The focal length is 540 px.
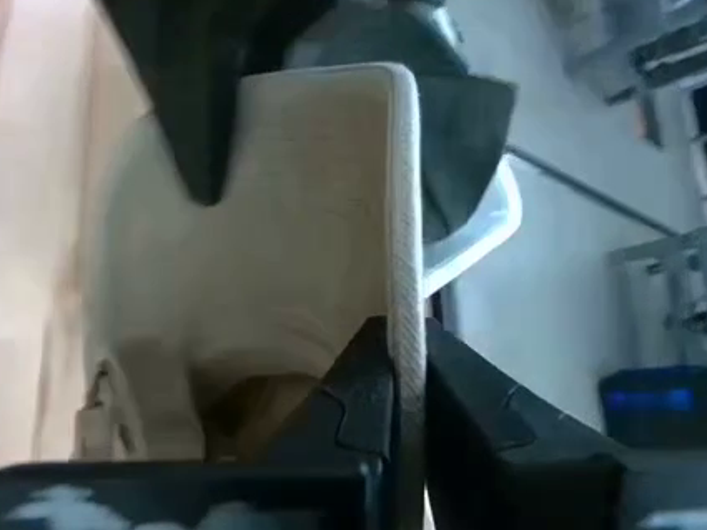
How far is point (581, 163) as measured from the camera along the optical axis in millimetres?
3069

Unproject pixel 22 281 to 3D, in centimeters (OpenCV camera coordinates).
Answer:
(-20.0, 1.0, 32.6)

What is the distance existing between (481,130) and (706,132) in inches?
184.83

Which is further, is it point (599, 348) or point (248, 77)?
point (599, 348)

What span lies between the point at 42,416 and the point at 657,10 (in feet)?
13.08

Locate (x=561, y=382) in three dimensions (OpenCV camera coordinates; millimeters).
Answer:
(914, 519, 2369)

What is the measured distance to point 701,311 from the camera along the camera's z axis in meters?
3.11

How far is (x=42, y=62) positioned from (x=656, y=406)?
9.046ft

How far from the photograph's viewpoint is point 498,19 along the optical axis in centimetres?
280.4

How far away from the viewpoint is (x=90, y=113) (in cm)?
37.2

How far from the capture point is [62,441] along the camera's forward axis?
0.32 m

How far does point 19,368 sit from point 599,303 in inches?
113.54

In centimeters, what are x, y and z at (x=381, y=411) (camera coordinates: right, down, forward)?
(0.4, 1.8, 6.8)

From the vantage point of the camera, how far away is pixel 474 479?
68 millimetres

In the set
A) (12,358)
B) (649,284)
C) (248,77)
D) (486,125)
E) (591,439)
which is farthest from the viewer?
(649,284)

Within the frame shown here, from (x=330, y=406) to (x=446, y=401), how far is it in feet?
0.06

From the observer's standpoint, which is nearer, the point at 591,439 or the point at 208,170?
the point at 591,439

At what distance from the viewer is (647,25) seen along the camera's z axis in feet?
10.95

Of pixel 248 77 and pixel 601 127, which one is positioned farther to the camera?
pixel 601 127

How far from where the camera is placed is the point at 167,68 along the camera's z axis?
145mm

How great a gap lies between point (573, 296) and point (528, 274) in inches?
15.01

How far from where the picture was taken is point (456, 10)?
2.52 meters

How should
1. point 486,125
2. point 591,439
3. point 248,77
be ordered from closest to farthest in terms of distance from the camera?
1. point 591,439
2. point 248,77
3. point 486,125
